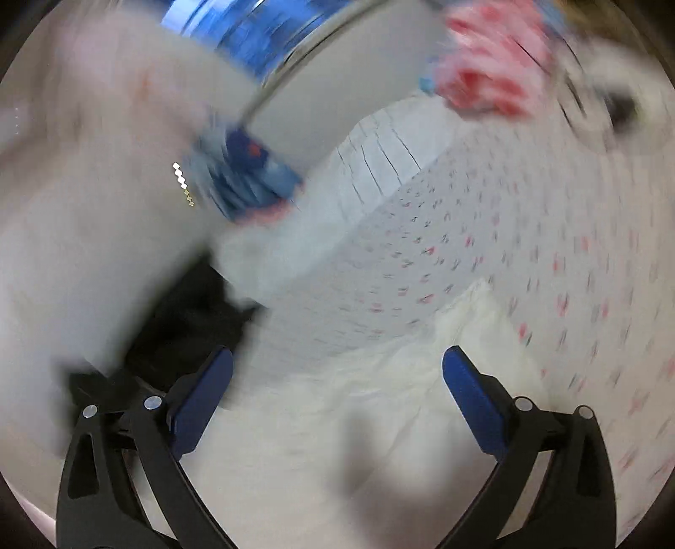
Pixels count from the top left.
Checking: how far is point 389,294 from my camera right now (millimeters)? I'd estimate 345mm.
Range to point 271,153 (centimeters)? Roughly 95.5cm.
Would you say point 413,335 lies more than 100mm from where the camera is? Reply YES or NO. YES
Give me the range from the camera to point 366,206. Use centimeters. Point 366,206 sits about 58.7cm away.
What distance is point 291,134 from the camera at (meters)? Looks like 0.915m.
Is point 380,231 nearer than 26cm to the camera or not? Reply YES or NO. NO
